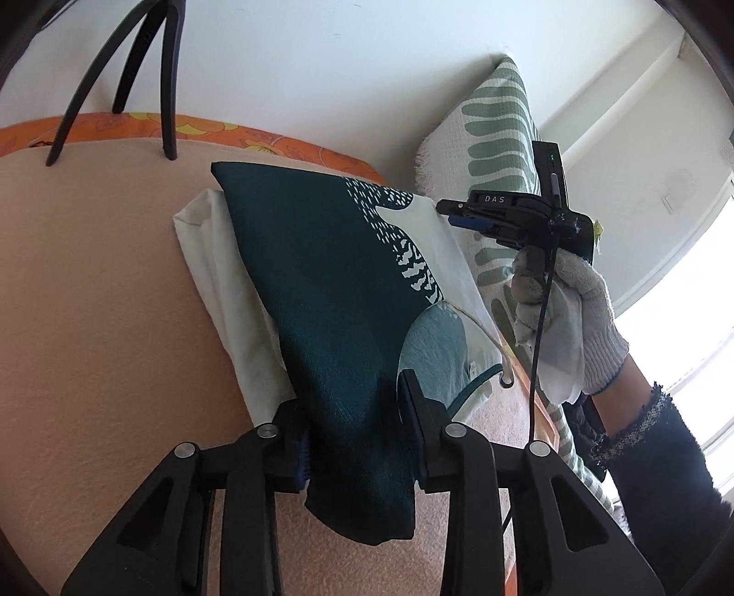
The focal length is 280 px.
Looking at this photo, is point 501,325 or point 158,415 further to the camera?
point 501,325

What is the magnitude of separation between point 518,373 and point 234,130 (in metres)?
0.531

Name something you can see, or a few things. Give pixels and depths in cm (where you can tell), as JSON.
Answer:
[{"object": "peach mat", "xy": [106, 321]}, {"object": "cloth", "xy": [330, 284], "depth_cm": 13.4}]

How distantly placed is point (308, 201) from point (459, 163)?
1.532 feet

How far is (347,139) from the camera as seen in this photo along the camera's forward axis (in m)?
0.470

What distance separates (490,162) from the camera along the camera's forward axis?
1.562 feet

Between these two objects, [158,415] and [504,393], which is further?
[504,393]

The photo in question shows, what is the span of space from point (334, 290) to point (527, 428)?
33.6 cm

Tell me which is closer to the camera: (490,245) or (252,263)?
(252,263)

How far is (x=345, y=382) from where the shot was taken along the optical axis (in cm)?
10.4

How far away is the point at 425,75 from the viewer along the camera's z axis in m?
0.391

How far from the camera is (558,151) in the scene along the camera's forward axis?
20.3 cm

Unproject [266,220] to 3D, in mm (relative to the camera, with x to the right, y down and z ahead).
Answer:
(-49, -43, 132)

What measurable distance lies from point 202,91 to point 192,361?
350mm

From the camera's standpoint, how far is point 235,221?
0.408ft

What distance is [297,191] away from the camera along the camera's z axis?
16.5 centimetres

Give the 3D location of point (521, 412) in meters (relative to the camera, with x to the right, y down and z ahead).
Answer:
(0.215, 0.145, 0.320)

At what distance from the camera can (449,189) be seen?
527 millimetres
